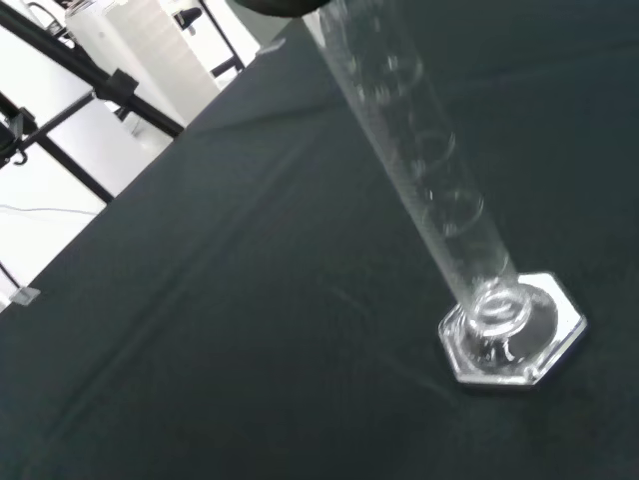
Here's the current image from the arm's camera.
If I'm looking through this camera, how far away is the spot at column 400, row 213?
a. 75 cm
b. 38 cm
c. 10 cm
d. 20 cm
b
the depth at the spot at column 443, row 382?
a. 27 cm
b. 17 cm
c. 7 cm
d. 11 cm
a
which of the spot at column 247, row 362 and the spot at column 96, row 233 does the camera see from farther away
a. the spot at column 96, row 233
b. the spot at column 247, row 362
a
